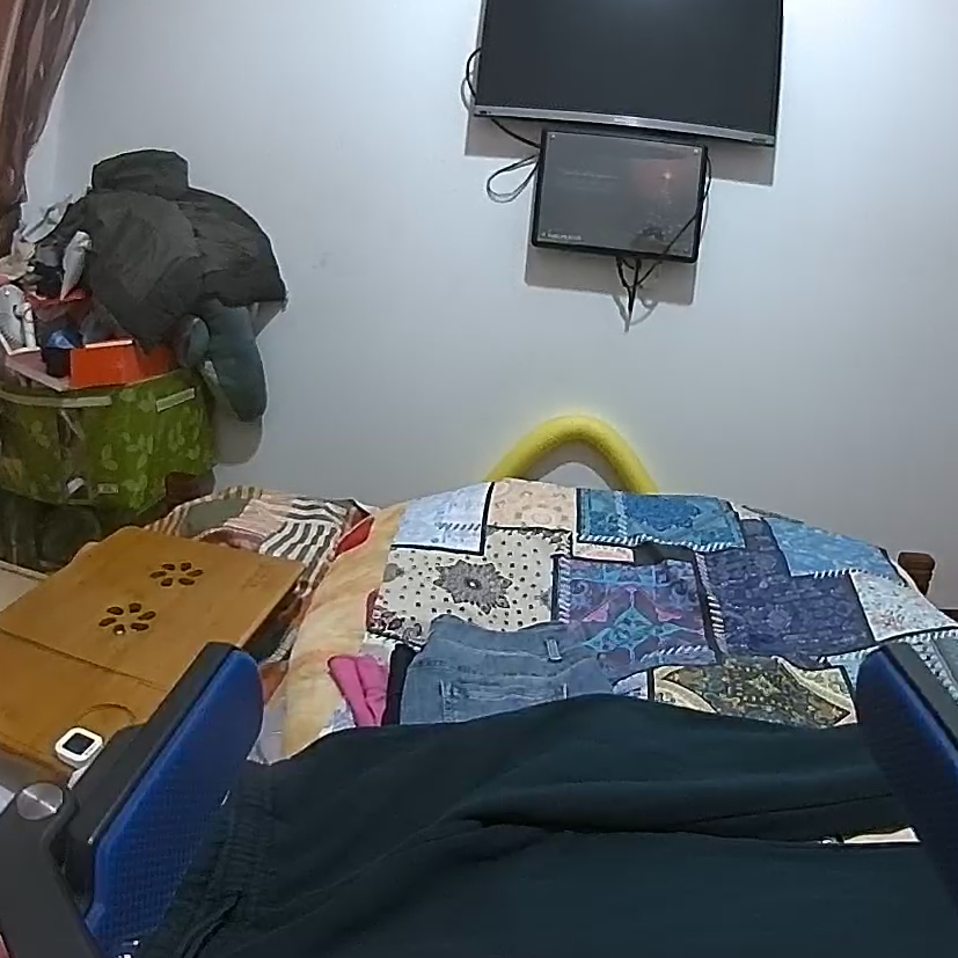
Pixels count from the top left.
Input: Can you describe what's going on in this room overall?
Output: This looks like a bedroom, with a patchwork-covered bed that has jeans and a large piece of dark clothing lying on it. Two dark screens hang on the white wall beyond the bed, and a wooden board sits to the left near a green container piled with clothes and odds and ends. Blue gripper jaws reach in from both sides at the front.
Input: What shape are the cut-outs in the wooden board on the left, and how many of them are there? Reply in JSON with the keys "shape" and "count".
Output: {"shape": "flower", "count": 2}
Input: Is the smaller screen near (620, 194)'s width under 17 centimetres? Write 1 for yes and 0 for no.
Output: 0
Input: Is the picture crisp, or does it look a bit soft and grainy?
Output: A bit soft and grainy
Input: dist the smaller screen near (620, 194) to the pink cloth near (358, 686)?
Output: approximately 129 centimetres
